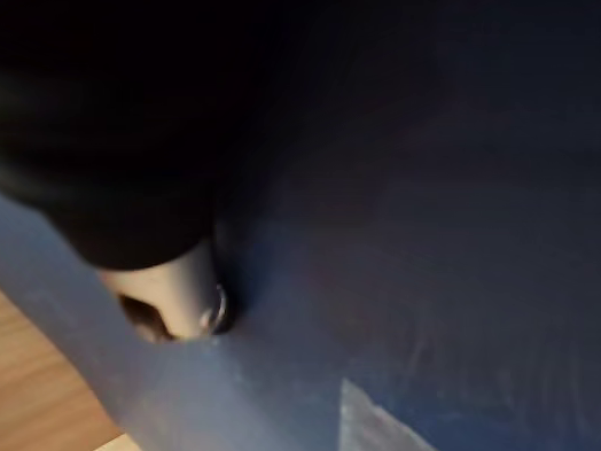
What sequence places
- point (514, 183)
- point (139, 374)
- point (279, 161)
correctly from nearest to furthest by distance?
point (514, 183) < point (279, 161) < point (139, 374)

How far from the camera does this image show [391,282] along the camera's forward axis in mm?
82

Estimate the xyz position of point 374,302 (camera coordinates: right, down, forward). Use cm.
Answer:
(1.7, 1.8, 8.6)

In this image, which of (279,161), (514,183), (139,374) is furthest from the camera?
(139,374)

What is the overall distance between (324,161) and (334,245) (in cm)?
2.0

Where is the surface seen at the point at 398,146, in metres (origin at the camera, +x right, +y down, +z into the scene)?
(0.018, -0.015, 0.071)

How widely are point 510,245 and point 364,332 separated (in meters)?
0.039

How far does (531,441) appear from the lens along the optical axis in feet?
0.250

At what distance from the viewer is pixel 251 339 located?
11.4 centimetres

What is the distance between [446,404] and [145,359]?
0.396 ft

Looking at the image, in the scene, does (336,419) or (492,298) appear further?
(336,419)

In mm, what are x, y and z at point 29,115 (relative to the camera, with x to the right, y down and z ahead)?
(-46, -19, 60)

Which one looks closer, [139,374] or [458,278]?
[458,278]

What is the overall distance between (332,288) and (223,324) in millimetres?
44

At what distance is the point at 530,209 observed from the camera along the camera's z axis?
6.3 cm

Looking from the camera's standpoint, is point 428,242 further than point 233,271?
No

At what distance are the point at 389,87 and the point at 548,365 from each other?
0.059m

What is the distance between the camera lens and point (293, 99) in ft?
0.266

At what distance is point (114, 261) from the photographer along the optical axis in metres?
0.083

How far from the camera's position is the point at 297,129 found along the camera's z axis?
0.083m

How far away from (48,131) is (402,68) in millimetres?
64

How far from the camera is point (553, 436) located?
2.89 inches

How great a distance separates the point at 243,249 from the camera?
103 millimetres
